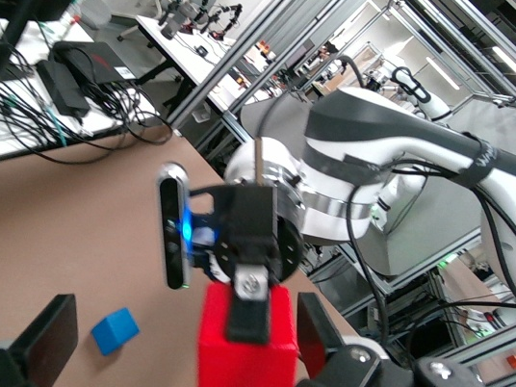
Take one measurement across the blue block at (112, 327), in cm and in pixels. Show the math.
Real size ≈ 5.1 cm
Edge pixels: (106, 317), (122, 343)
Size in pixels = √((122 − 106)² + (343 − 317)²) = 31 px
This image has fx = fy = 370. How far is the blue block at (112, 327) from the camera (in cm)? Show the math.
Distance = focal length × real size ÷ size in pixels = 370 × 5.1 ÷ 31 = 60.9 cm
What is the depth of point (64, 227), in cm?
75.7
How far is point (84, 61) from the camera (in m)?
1.161
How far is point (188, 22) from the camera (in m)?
2.473
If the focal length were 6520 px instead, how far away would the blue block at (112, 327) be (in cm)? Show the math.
Distance = focal length × real size ÷ size in pixels = 6520 × 5.1 ÷ 31 = 1072.6 cm
